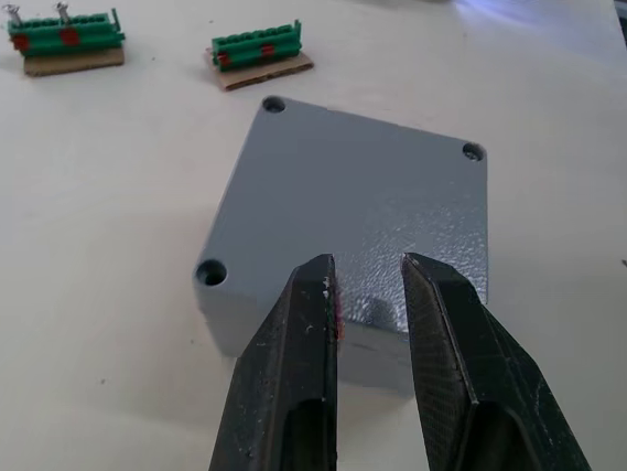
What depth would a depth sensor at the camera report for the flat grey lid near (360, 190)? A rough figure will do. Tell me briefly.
It's roughly 0.13 m from the lens.

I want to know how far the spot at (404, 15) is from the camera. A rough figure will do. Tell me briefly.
0.28 m.

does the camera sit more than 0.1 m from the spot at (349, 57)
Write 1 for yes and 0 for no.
1

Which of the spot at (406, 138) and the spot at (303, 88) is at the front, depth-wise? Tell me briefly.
That would be the spot at (406, 138).

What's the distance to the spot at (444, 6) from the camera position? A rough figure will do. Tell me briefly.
I'd estimate 0.29 m.

